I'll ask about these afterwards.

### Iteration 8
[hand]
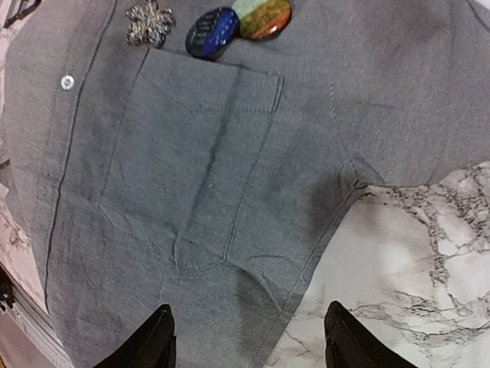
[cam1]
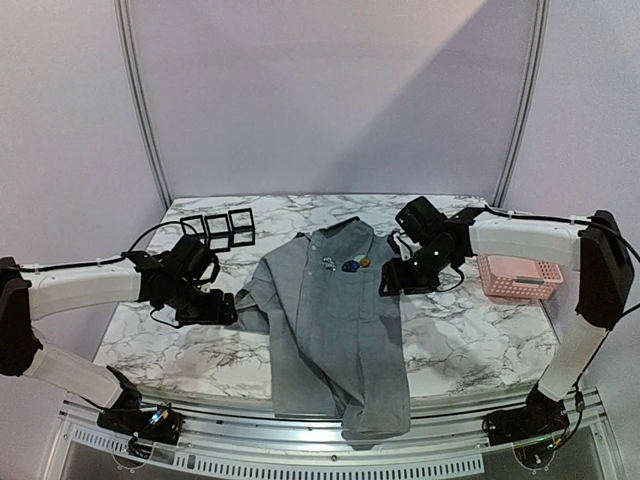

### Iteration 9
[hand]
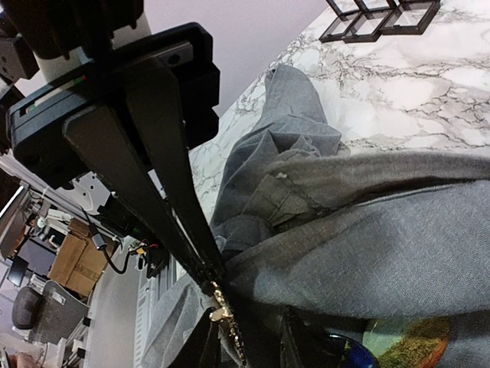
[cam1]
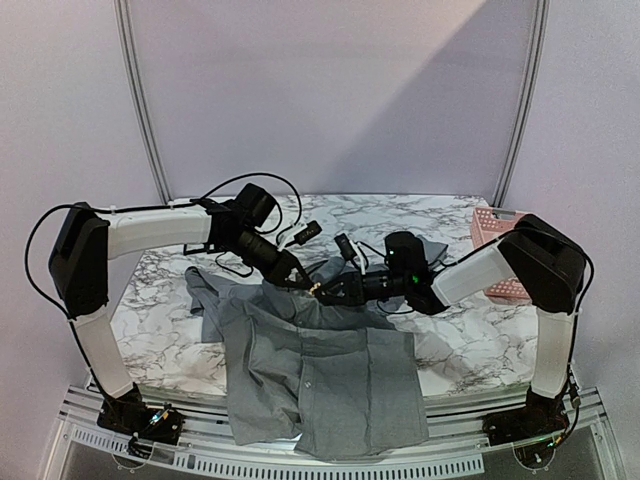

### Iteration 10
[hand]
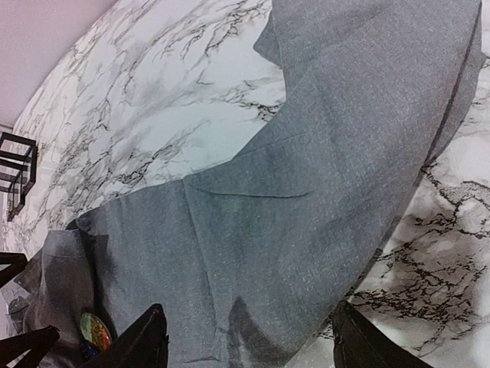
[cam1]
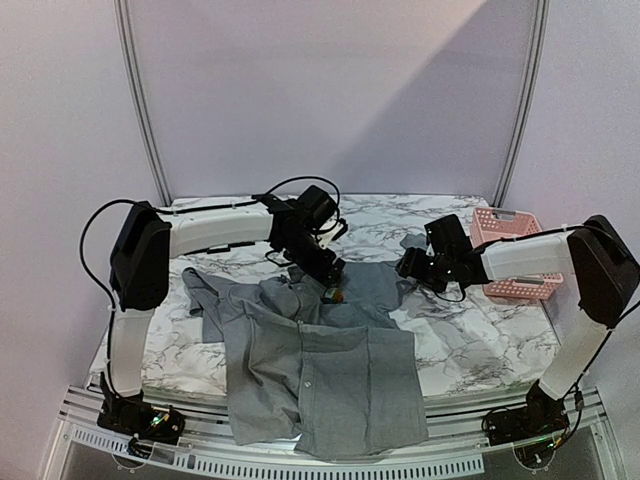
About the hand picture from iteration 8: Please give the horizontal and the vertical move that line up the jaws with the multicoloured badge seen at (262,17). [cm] 1.0 right and 12.4 up
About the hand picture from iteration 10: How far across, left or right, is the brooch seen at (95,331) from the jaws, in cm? 13.4 left
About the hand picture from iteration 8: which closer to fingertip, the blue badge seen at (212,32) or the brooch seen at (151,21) blue badge
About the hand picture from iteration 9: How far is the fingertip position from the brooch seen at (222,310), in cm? 1.9
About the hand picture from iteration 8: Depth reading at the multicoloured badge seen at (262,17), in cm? 14.9
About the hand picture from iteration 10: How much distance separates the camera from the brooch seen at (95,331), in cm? 17.8
